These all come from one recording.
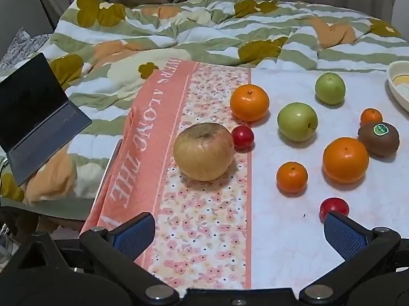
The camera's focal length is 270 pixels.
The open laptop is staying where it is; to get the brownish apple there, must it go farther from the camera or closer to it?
farther

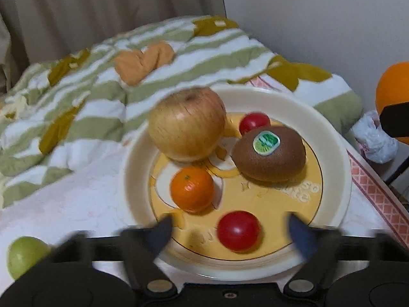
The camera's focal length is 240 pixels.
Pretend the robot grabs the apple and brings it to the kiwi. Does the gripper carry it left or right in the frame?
right

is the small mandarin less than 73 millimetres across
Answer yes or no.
yes

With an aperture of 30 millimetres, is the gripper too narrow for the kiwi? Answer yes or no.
yes

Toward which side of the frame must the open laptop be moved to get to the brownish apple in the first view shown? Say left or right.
right

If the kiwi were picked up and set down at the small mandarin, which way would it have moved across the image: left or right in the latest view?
left

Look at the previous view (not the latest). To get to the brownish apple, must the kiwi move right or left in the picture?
left

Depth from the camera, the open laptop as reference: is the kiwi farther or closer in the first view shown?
closer

